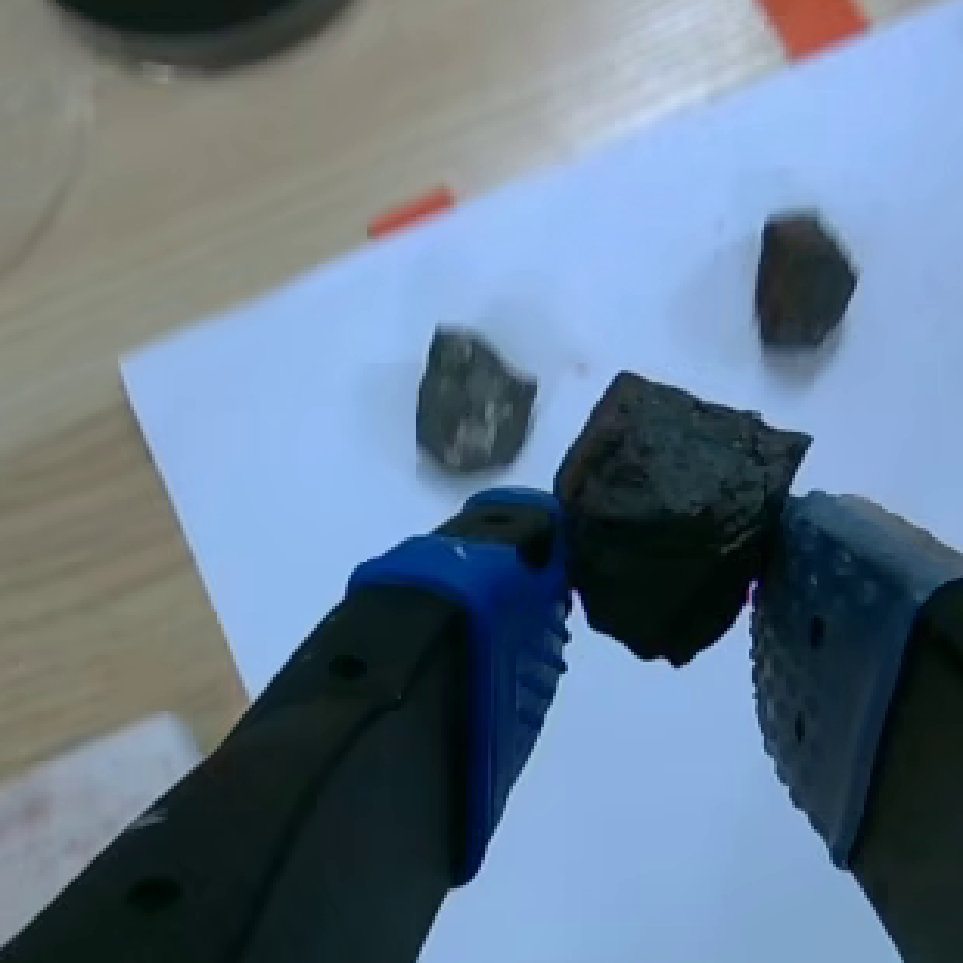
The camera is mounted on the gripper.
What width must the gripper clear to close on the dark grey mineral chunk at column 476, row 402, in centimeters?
Roughly 2.1 centimeters.
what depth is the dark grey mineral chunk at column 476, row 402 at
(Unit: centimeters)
23.4 centimeters.
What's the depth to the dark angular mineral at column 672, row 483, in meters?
Roughly 0.117 meters.
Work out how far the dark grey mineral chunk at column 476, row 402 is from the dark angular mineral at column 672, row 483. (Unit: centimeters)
That's roughly 12.1 centimeters.
